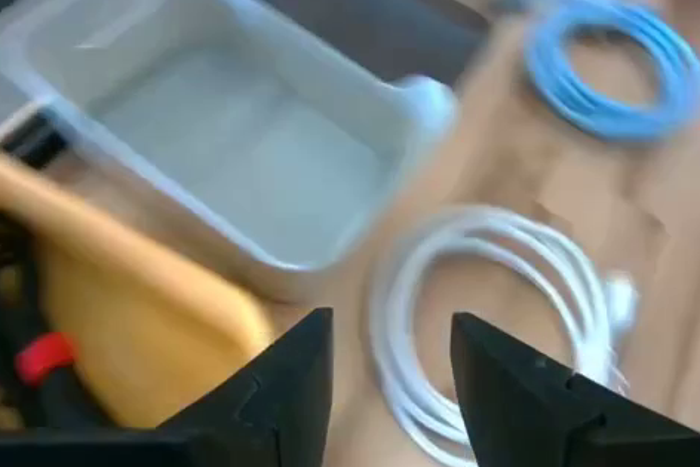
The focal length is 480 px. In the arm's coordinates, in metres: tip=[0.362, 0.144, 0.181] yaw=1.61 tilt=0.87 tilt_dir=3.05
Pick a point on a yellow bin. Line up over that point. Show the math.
Yellow bin: pixel (95, 346)
Where the gripper would land: (321, 435)
Gap right in the picture ≈ -0.124 m
Gap up in the picture ≈ 0.042 m
Picture right, in the arm's axes = (cos(yaw), sin(yaw)) = (cos(1.61), sin(1.61)) = (-0.039, 0.999)
Picture up, in the arm's axes = (-sin(yaw), cos(yaw)) = (-0.999, -0.039)
Move = gap right × picture right + gap up × picture up = -0.124 × (-0.039, 0.999) + 0.042 × (-0.999, -0.039) = (-0.037, -0.126) m
New position = tip + move = (0.362, 0.144) + (-0.037, -0.126) = (0.325, 0.018) m
Distance to move = √((-0.037)² + (-0.126)²) = 0.131 m
Lined up before the move (within 0.02 m)? 0.131 ≥ 0.02, so no
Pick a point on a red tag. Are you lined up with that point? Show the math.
Red tag: pixel (45, 358)
Where the gripper would land: (321, 435)
Gap right in the picture ≈ -0.132 m
Gap up in the picture ≈ 0.025 m
Picture right, in the arm's axes = (cos(yaw), sin(yaw)) = (cos(1.61), sin(1.61)) = (-0.039, 0.999)
Picture up, in the arm's axes = (-sin(yaw), cos(yaw)) = (-0.999, -0.039)
Move = gap right × picture right + gap up × picture up = -0.132 × (-0.039, 0.999) + 0.025 × (-0.999, -0.039) = (-0.020, -0.133) m
New position = tip + move = (0.362, 0.144) + (-0.020, -0.133) = (0.342, 0.011) m
Distance to move = √((-0.020)² + (-0.133)²) = 0.134 m
Lined up (within 0.02 m)? 0.134 ≥ 0.02, so no
